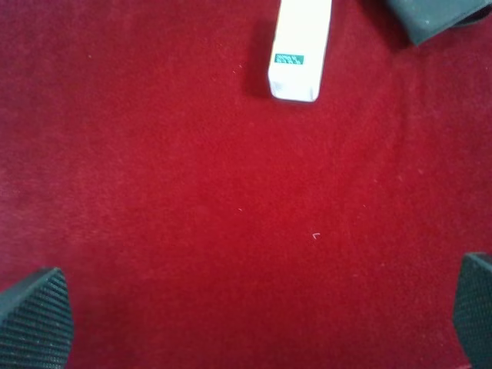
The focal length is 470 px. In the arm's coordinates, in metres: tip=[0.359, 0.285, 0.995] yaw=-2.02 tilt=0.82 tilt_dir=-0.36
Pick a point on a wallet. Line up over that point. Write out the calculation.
Wallet: pixel (424, 18)
Where the gripper would land: (290, 353)
Error right in the image ≈ 0.128 m
Error up in the image ≈ 0.250 m
Image right, in the arm's axes = (cos(yaw), sin(yaw)) = (cos(-2.02), sin(-2.02)) = (-0.434, -0.901)
Image up, in the arm's axes = (-sin(yaw), cos(yaw)) = (0.901, -0.434)
Move = error right · image right + error up · image up = 0.128 · (-0.434, -0.901) + 0.250 · (0.901, -0.434) = (0.170, -0.224) m
Goal = tip + move = (0.359, 0.285) + (0.170, -0.224) = (0.529, 0.061) m
Length of the move = √(0.170² + (-0.224)²) = 0.281 m
Already lined up (within 0.02 m)? 0.281 ≥ 0.02, so no
